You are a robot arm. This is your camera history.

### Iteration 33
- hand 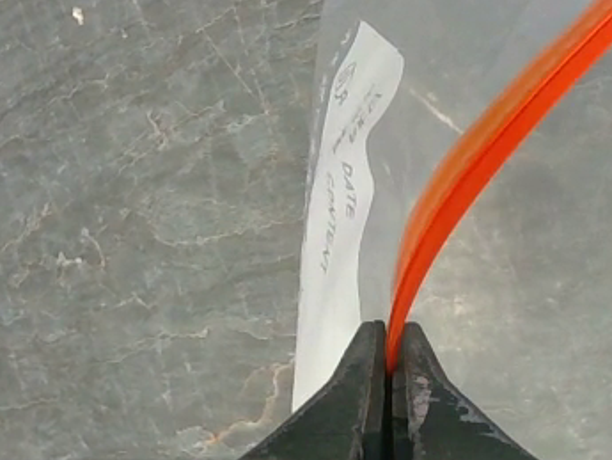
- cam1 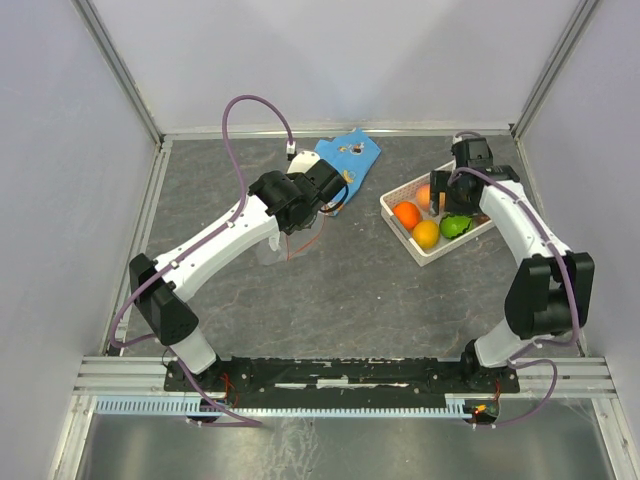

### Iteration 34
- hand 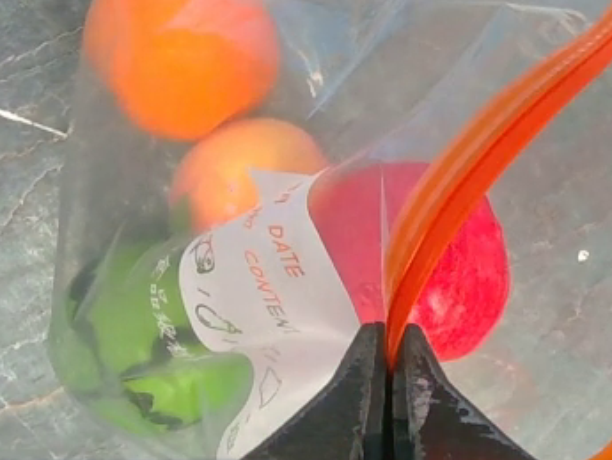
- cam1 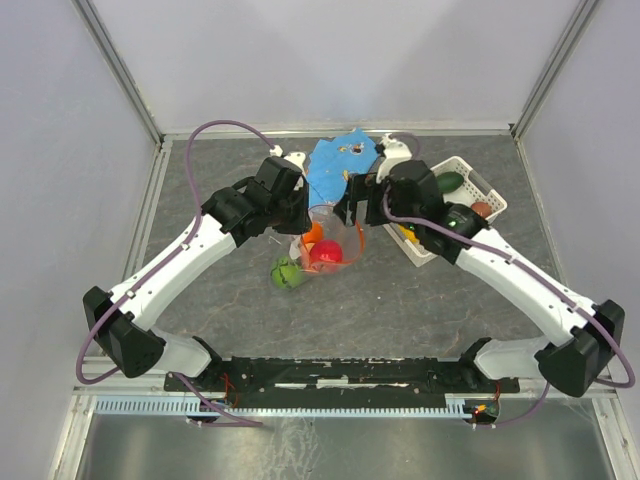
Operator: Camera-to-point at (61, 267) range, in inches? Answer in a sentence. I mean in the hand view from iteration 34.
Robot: The camera is separated from the point at (61, 267) by 13.6 inches.
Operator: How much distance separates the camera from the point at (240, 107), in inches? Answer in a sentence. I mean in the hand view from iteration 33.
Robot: In camera coordinates, the point at (240, 107) has a depth of 15.5 inches.
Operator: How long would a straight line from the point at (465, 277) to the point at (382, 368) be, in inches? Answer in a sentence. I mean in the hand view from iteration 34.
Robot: distance from the point at (465, 277) to the point at (382, 368) is roughly 4.7 inches
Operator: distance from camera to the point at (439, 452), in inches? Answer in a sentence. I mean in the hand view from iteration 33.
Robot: The z-distance from the camera to the point at (439, 452) is 3.1 inches.
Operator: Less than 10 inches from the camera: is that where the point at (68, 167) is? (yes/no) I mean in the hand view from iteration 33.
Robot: no
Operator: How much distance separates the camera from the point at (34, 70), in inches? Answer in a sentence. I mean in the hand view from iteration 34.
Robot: From where the picture was taken, the point at (34, 70) is about 13.1 inches away.
